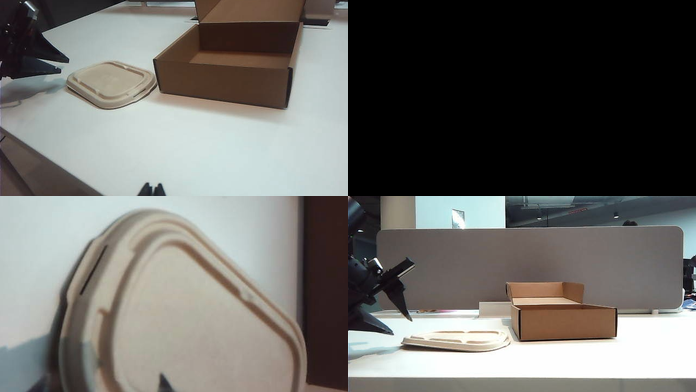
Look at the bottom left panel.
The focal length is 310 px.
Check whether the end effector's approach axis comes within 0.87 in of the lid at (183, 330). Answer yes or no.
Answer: No.
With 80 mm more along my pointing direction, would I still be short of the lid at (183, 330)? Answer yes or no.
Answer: No.
